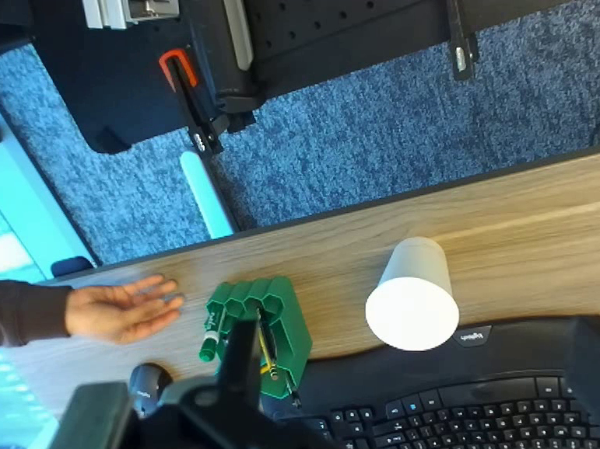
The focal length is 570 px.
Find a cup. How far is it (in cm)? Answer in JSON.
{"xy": [412, 311], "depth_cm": 55.6}
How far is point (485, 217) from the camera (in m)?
0.601
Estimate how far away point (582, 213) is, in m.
0.572
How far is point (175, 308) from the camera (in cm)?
71.9
